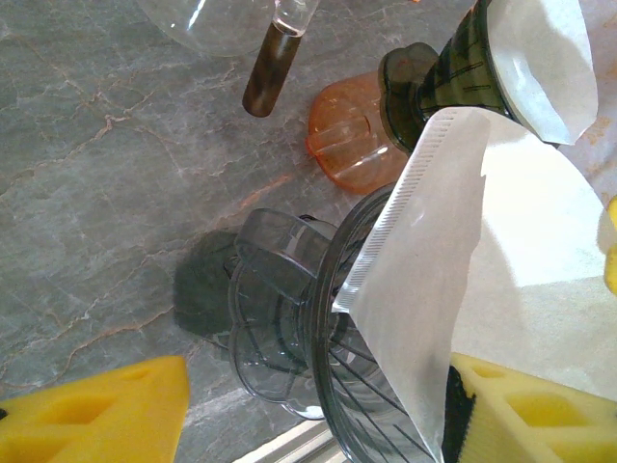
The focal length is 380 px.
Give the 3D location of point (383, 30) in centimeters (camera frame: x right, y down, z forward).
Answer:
(8.5, -21.7, 40.4)

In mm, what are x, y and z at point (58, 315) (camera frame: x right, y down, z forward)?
(-139, 47, 213)

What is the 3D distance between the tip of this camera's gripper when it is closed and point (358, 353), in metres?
0.096

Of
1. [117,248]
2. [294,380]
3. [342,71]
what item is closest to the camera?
[294,380]

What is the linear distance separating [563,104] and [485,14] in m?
0.066

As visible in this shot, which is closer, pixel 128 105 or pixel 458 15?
pixel 128 105

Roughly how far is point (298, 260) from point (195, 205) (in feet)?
0.557

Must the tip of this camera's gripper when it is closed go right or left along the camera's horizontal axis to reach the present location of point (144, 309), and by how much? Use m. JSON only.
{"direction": "left", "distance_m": 0.102}

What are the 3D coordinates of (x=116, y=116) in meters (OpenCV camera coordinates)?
(-0.121, -0.075, 0.242)

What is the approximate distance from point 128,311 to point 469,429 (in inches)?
8.41

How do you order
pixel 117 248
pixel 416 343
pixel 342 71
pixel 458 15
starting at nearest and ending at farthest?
pixel 416 343 → pixel 117 248 → pixel 342 71 → pixel 458 15

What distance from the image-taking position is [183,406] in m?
0.092

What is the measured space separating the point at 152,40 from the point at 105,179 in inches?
4.18

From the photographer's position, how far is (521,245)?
12.9 centimetres

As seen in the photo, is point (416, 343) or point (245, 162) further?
point (245, 162)

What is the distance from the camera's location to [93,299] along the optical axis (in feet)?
0.732

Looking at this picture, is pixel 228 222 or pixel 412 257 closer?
pixel 412 257

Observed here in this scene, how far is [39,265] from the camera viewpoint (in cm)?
21.0

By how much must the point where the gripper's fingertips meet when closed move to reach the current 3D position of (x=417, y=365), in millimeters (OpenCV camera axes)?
(26, -3, -3)

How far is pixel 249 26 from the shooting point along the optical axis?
1.012ft

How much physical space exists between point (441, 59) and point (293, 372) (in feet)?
0.666

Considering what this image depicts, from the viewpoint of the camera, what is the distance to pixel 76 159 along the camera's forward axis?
22.7 cm

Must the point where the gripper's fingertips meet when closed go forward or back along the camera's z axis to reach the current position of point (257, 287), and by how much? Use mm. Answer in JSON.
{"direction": "forward", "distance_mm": 82}

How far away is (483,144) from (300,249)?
0.199 feet

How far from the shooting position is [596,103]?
0.225m

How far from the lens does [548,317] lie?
0.427 feet

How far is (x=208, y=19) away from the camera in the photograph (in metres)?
0.288
